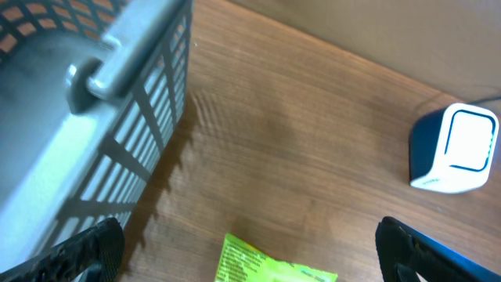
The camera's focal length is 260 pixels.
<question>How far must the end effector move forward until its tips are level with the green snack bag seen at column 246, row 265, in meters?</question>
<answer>About 0.140 m.</answer>
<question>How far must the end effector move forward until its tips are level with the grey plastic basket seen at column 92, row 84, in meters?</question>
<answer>About 0.044 m.</answer>
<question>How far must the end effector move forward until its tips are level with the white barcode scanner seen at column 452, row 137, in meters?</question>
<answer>About 0.254 m.</answer>
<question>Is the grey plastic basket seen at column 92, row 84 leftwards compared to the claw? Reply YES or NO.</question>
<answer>YES.</answer>
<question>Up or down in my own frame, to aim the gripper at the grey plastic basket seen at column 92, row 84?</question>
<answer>Up.</answer>
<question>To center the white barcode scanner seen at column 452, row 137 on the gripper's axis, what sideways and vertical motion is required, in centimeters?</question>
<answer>Right 28.6 cm; down 8.0 cm.</answer>
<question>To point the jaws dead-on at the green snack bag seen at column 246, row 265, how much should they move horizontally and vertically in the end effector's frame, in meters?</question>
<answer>Left 0.007 m; down 0.200 m.</answer>
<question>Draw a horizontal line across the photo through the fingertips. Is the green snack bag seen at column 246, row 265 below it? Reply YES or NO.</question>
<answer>YES.</answer>
